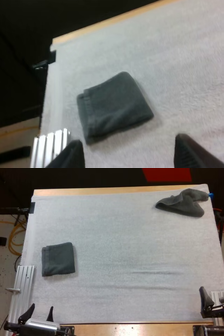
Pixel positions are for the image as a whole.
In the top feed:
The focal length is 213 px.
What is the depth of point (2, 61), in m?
1.065
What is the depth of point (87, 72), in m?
0.576
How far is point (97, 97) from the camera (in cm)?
46.8
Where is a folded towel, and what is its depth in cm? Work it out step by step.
Location: (112, 106)
Edge pixels: (80, 120), (142, 93)
Apparent span = sqrt((142 - 80)^2 + (120 - 93)^2) = 68 px
Actual span ≈ 14.3 cm
Distance from the camera = focal length * actual span / apparent span = 213 * 14.3 / 68 = 44.8 cm
